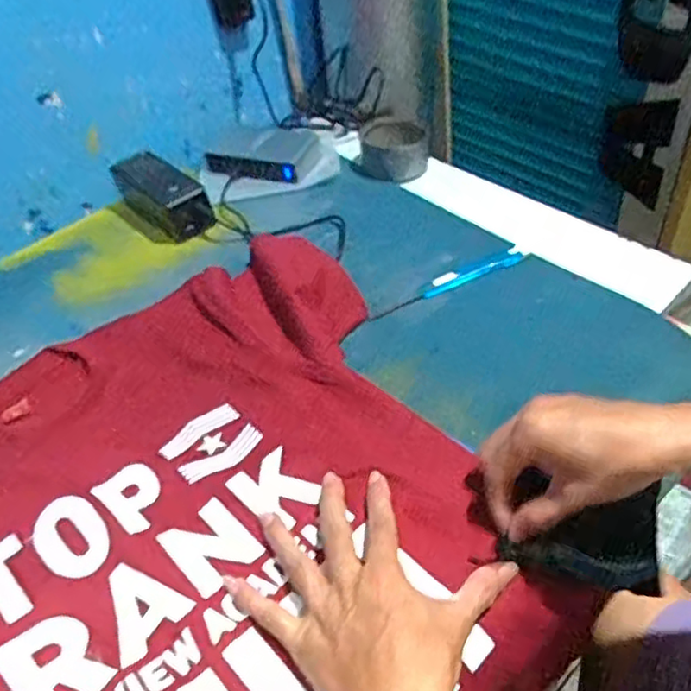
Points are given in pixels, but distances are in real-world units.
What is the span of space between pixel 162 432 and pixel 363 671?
28.2 cm

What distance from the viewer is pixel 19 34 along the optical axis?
753 mm

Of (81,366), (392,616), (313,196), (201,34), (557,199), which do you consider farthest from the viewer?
(557,199)

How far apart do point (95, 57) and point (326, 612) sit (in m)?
0.707

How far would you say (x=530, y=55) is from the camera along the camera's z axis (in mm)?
928

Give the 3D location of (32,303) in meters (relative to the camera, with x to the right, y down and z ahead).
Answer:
(-0.313, -0.039, 0.712)

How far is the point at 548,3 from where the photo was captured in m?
0.909

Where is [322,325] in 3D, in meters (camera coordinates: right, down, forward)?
(-0.018, -0.017, 0.593)

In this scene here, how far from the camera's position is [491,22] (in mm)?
1047

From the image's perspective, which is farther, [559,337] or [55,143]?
[55,143]

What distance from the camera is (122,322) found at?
65.1 centimetres

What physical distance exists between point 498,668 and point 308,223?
511mm

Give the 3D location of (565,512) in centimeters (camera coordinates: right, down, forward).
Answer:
(14.4, 11.0, 39.7)

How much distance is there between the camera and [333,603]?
0.393 meters

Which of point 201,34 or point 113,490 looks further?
point 201,34

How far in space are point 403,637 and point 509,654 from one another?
0.387 feet

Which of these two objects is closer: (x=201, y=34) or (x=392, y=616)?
(x=392, y=616)

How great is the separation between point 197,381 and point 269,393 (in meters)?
0.070

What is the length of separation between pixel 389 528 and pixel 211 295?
1.052 ft

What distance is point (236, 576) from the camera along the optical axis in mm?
440

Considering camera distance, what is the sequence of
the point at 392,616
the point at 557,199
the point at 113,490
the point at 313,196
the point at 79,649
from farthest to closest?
the point at 557,199, the point at 313,196, the point at 113,490, the point at 79,649, the point at 392,616

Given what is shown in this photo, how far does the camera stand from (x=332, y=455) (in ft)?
1.626

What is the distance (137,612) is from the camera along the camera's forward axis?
0.442 meters
